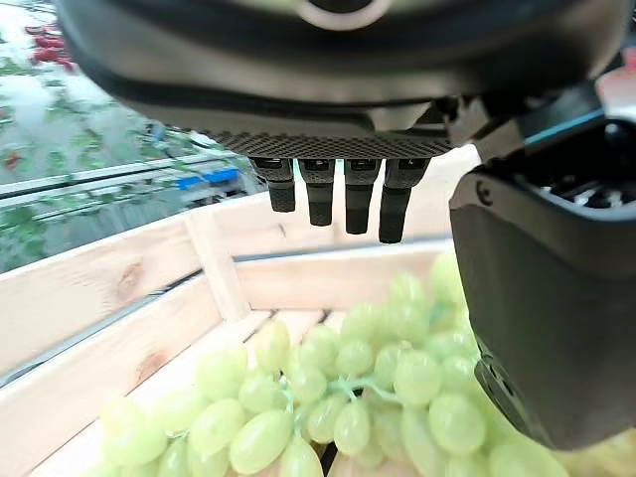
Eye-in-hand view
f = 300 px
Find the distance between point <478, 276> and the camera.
7.1 centimetres
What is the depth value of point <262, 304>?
34.0 centimetres
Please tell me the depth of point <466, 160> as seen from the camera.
20.2 centimetres
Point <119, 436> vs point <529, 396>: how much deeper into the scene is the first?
8.0 centimetres
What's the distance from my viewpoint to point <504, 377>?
7.8 centimetres
